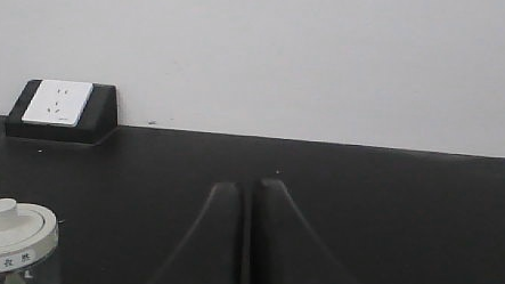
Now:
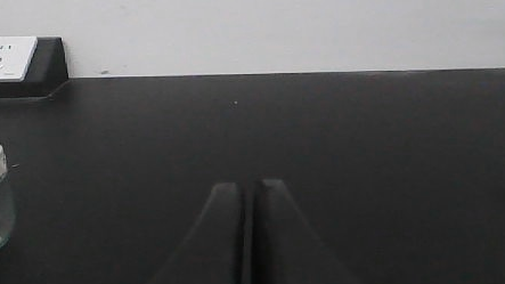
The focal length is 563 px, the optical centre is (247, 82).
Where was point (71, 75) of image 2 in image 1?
[119, 123]
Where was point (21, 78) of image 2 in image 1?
[73, 124]
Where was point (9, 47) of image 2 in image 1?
[66, 91]
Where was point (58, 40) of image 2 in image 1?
[112, 88]
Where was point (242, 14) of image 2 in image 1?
[291, 80]
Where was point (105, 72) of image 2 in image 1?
[152, 122]
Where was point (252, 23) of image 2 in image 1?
[300, 90]
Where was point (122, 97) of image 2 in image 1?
[167, 153]
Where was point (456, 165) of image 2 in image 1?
[499, 276]
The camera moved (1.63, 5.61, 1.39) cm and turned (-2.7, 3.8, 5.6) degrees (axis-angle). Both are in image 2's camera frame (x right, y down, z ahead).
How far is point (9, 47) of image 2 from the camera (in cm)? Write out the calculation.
Match in image 1: (66, 91)
Lens distortion: small
Corrected for the turn = (66, 91) rotated by (2.7, -3.8, -5.6) degrees = (24, 84)
Shift in y = 84 − 47 = 37 px
Pixels from centre = 84 − 82 = 2 px
Depth = (focal length × move down − pixels from centre × move ahead) / shift = (563 × 5.61 − 2 × 1.39) / 37 = (3158.43 − 2.78) / 37 = 3155.65 / 37 = 85.3 cm
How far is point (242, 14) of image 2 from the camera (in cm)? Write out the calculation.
Match in image 1: (291, 80)
Lens distortion: small
Corrected for the turn = (291, 80) rotated by (2.7, -3.8, -5.6) degrees = (252, 51)
Shift in y = 51 − 14 = 37 px
Pixels from centre = 51 − 82 = -31 px
Depth = (focal length × move down − pixels from centre × move ahead) / shift = (563 × 5.61 − (-31) × 1.39) / 37 = (3158.43 − (-43.09)) / 37 = 3201.52 / 37 = 86.5 cm
